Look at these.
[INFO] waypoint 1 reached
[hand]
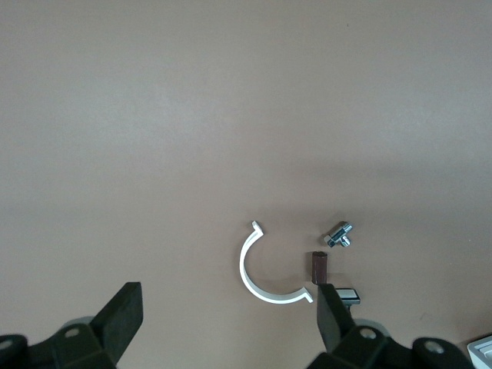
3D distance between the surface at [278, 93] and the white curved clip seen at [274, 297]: 0.404 m.
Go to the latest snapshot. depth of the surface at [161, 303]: 0.624 m.
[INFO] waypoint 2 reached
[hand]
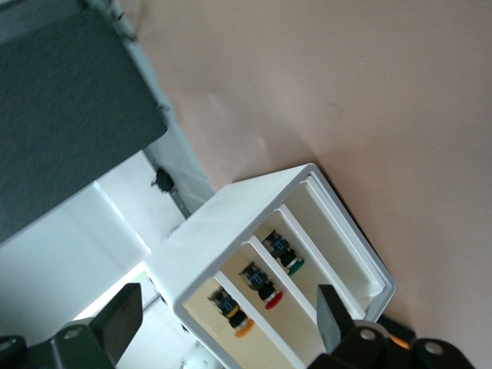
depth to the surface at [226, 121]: 0.591 m.
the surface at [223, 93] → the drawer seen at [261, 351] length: 0.440 m.
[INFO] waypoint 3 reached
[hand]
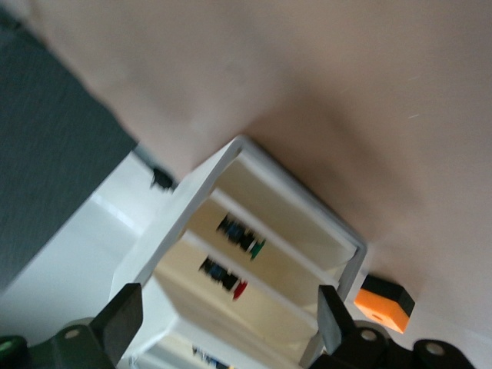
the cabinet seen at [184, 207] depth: 0.380 m.
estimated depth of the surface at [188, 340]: 0.202 m.
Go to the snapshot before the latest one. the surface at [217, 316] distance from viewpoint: 0.460 m.
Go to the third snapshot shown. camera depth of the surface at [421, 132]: 0.246 m.
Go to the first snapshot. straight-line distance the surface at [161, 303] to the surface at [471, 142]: 0.699 m.
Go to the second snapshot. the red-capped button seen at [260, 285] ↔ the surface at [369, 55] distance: 0.370 m.
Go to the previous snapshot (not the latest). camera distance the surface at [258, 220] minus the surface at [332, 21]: 0.104 m.
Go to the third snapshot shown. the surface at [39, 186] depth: 2.363 m.
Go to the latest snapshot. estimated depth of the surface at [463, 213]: 0.296 m.
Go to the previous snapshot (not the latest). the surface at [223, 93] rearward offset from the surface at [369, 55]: 0.237 m.
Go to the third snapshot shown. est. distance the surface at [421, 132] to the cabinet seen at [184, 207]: 0.272 m.
